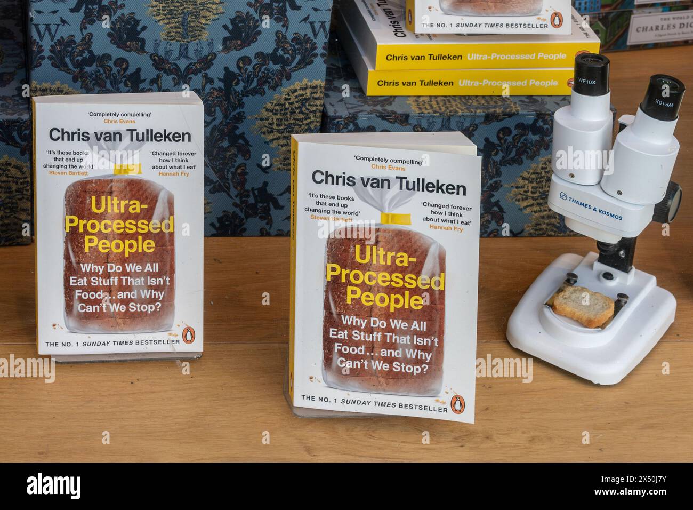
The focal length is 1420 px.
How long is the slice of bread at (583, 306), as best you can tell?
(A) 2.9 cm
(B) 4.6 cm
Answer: B
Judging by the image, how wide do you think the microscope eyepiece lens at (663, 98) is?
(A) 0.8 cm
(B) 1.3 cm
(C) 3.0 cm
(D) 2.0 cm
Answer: C
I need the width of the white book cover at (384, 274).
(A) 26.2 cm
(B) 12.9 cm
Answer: B
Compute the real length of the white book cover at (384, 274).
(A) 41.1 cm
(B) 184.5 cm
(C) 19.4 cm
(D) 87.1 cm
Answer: C
